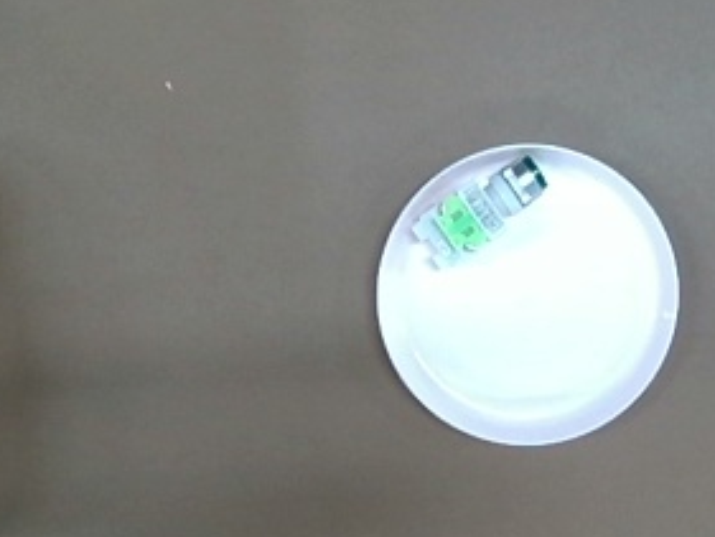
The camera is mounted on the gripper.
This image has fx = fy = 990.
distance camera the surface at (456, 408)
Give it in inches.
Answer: About 24.1 inches.
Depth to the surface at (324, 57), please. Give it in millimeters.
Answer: The depth is 623 millimeters.
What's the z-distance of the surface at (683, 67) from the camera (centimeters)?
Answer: Its depth is about 59.6 centimeters.
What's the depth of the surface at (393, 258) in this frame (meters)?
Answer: I'd estimate 0.611 meters.
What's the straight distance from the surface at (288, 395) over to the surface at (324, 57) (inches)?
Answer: approx 8.3 inches
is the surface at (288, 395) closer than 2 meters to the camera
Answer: yes
